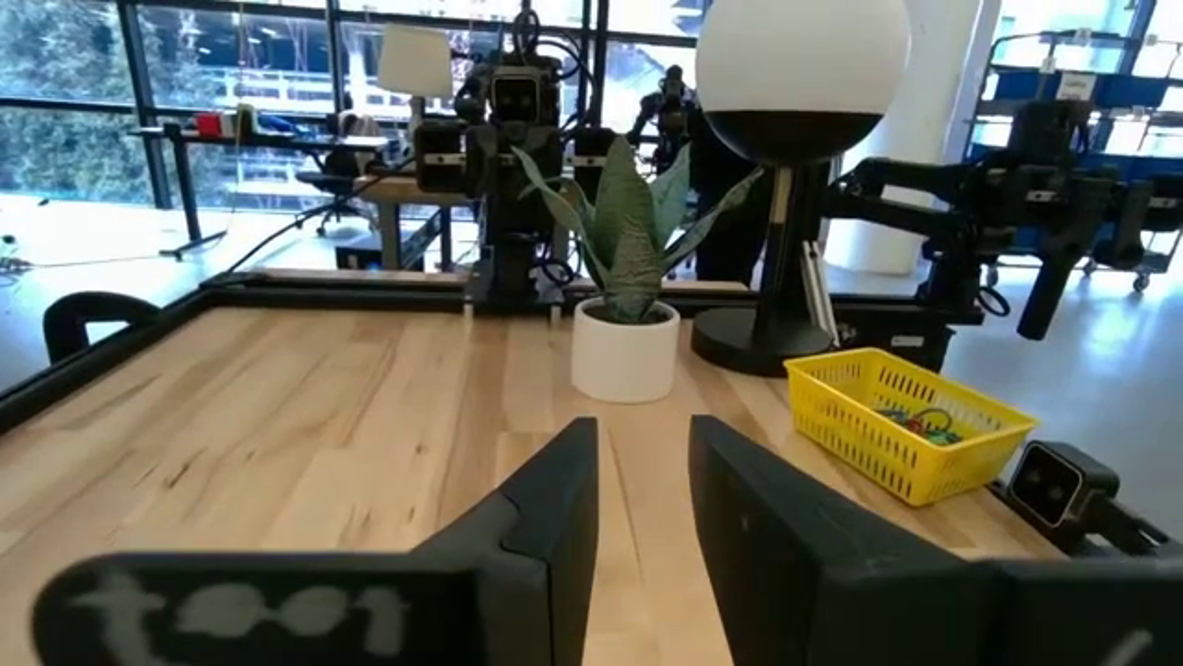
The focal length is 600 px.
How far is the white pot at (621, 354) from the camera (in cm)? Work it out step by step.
Physical size ≈ 9.4 cm
Opposite edges: (574, 347), (675, 356)
Apparent size = √((675 - 574)² + (356 - 347)²) = 101 px
Depth = focal length · physical size / apparent size = 600 · 9.4 / 101 = 55.8 cm
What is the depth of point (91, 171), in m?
3.694
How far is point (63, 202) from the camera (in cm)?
373.2
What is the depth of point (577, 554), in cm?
6.8
